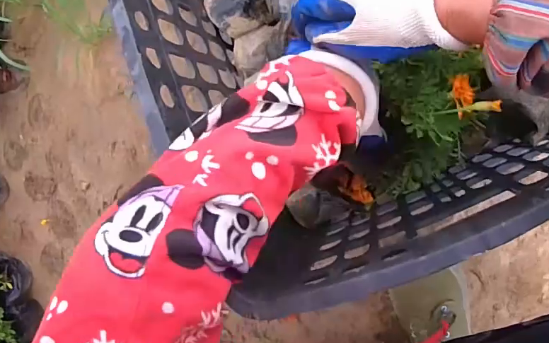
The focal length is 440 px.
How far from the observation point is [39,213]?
67.5 centimetres

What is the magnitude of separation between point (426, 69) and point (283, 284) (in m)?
0.19

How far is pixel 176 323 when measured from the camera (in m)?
0.21

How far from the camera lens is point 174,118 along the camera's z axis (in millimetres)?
312

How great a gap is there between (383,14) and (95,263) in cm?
21.3

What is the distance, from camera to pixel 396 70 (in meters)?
0.35

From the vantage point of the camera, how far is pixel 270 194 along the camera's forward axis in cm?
25.5

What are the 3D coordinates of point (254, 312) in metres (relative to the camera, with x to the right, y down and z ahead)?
(-0.015, 0.098, 0.291)

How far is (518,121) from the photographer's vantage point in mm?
406

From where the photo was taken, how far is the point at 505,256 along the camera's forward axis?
50.0 cm

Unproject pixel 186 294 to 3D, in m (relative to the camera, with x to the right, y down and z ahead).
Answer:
(-0.045, 0.063, 0.212)

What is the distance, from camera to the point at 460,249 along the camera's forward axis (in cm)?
25.2

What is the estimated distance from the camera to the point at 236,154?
9.40 inches

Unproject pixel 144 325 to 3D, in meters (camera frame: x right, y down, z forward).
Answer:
(-0.064, 0.076, 0.196)
